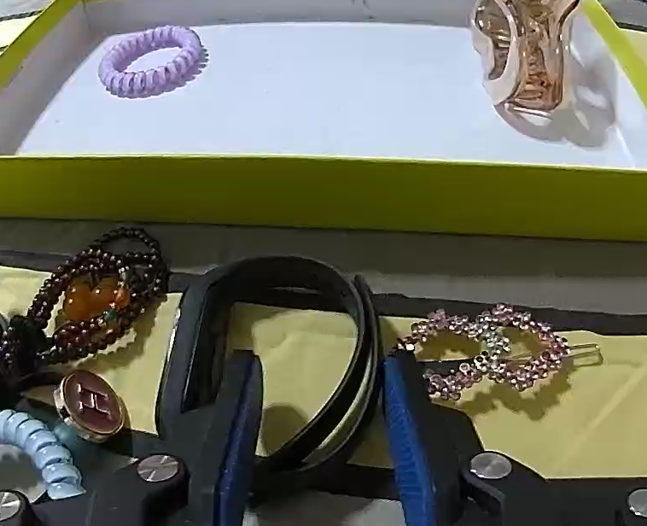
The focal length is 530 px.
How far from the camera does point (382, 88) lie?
0.691ft

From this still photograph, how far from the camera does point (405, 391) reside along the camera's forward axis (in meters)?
0.10

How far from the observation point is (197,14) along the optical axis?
0.827 feet

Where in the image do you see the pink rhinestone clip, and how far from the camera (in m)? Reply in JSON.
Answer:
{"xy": [493, 351], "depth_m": 0.132}

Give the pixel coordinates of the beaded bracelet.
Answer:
[101, 300]

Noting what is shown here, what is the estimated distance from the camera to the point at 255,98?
0.685ft

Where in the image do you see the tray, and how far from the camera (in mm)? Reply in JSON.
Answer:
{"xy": [314, 197], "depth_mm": 152}

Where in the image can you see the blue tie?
(7, 458)

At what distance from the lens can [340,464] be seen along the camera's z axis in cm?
12.0

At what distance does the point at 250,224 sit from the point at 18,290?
83 millimetres

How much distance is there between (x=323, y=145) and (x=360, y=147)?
1.3 cm

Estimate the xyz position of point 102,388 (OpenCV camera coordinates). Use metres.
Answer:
(-0.059, 0.034, 0.130)

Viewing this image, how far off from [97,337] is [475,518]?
4.42 inches

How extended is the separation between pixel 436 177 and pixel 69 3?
0.23m

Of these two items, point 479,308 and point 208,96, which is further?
point 208,96

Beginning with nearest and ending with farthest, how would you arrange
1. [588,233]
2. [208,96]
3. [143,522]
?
1. [143,522]
2. [588,233]
3. [208,96]

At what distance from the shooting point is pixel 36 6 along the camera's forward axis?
309 millimetres

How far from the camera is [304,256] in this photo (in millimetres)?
161

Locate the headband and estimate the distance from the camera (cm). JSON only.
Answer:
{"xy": [288, 338], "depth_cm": 14.5}

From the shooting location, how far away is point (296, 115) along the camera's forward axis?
0.20 metres

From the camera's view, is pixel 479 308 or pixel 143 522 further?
pixel 479 308

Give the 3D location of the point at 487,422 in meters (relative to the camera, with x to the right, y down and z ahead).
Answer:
(0.042, 0.041, 0.127)
